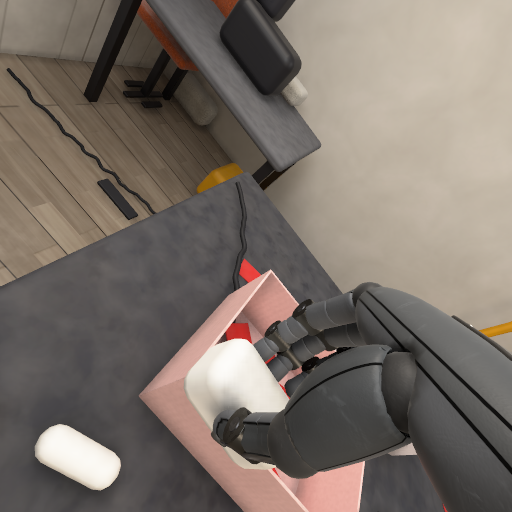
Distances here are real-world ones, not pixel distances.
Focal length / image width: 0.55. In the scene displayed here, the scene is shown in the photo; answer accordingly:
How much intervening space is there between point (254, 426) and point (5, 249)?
1217 millimetres

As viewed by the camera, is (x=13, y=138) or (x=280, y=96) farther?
(x=280, y=96)

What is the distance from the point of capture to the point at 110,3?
146.9 cm

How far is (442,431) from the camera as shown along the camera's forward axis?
2.17 inches

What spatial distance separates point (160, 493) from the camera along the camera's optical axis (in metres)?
0.349

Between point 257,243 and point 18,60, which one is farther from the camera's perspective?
point 18,60

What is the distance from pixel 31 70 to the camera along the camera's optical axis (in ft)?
4.542

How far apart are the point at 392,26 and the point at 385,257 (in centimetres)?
134.7

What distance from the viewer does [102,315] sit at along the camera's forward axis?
15.64 inches

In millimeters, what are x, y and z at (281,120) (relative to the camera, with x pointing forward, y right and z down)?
(1470, 128, -680)

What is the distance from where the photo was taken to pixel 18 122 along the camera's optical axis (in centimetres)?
122.0

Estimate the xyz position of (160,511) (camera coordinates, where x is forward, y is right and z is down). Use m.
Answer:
(0.341, -0.111, 0.297)

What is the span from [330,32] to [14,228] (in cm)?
182.8

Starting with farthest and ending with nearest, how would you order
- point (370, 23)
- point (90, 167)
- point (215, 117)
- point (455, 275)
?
1. point (215, 117)
2. point (455, 275)
3. point (370, 23)
4. point (90, 167)

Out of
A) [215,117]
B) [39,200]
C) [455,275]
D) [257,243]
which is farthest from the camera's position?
[215,117]

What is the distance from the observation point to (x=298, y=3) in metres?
1.652

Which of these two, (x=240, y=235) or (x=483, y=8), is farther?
(x=483, y=8)

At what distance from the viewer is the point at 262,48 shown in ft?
4.291

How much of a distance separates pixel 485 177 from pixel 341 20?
1.182m

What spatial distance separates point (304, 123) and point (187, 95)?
2.922ft

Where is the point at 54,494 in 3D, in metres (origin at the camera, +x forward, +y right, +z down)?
(0.289, -0.199, 0.236)

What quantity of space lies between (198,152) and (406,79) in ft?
4.283

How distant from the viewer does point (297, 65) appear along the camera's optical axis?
1.362m
